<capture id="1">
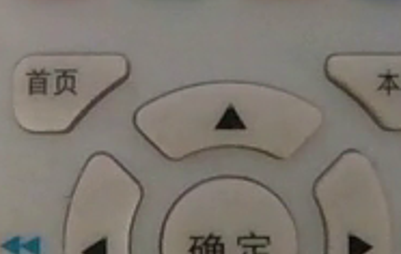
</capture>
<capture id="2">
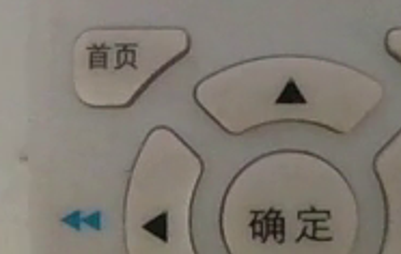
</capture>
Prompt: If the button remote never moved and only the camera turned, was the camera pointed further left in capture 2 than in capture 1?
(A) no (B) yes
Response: (B)

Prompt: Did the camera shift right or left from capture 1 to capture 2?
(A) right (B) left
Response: (B)

